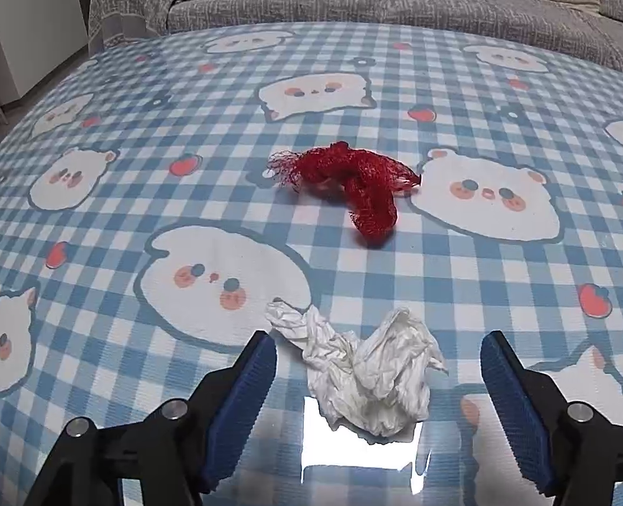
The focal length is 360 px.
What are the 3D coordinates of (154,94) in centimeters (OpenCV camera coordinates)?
(-17.8, -16.7, 34.4)

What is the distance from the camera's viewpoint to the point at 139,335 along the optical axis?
174 mm

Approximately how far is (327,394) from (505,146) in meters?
0.226

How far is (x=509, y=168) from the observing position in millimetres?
226

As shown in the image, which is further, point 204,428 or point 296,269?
point 296,269

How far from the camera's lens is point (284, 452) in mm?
135

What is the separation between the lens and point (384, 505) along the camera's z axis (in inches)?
4.60

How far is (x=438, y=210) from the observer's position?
207 mm

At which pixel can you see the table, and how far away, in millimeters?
(491, 58), 353 millimeters

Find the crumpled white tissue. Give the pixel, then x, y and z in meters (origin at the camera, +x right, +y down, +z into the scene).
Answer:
(373,370), at (0.021, 0.042, 0.123)

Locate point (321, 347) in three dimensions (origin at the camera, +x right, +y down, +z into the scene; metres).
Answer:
(0.003, 0.039, 0.146)

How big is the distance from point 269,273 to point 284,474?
3.93 inches

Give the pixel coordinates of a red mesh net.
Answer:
[356,187]

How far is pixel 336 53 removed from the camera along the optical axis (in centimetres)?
36.3

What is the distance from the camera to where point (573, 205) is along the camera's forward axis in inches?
7.88

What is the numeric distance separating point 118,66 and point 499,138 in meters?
0.513

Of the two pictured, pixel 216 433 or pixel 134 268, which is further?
pixel 134 268

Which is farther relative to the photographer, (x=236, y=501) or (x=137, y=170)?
(x=137, y=170)

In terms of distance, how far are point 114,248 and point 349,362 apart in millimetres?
169

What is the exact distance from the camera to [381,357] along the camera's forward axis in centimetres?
12.6
